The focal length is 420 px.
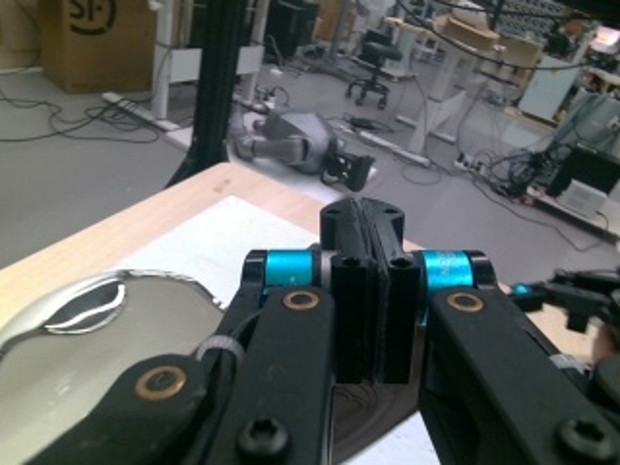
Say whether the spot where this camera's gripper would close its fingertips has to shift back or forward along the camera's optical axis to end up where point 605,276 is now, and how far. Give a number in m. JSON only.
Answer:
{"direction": "forward", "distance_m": 0.241}

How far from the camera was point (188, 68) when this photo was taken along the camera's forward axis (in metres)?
2.071

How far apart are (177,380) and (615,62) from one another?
475.1 cm

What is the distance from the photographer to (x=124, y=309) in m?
0.213

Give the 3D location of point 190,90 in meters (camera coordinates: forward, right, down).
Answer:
(2.608, -0.732, -0.877)

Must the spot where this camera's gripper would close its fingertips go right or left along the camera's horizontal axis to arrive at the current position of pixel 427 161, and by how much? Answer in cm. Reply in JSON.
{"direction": "right", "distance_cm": 70.0}

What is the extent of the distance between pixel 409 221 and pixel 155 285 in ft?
5.767

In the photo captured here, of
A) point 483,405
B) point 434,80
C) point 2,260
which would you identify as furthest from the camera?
point 434,80

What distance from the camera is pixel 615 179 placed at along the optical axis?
224.8 centimetres

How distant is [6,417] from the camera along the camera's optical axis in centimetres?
16.8

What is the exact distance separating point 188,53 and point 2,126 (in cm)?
84.9

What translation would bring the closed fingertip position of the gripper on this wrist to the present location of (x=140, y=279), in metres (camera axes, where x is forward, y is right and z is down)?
(0.111, -0.102, 0.018)

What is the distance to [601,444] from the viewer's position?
0.043 m

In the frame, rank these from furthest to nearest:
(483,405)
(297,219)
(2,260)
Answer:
(2,260), (297,219), (483,405)

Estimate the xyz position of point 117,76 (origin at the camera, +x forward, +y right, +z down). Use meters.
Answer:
(2.325, -1.056, -0.855)

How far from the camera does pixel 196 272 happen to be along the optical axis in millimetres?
399

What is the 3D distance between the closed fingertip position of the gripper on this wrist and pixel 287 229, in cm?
38.9

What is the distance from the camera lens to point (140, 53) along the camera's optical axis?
2349 millimetres

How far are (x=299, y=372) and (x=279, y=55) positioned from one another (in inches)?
152.85

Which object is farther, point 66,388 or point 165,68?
point 165,68

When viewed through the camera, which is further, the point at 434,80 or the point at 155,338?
the point at 434,80

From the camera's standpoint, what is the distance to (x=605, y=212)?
8.081ft

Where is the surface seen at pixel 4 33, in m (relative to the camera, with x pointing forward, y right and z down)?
(2.147, -1.536, -1.000)

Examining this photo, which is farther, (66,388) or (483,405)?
(66,388)

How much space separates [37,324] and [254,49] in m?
2.489

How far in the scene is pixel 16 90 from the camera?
80.87 inches

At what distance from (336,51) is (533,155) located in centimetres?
204.7
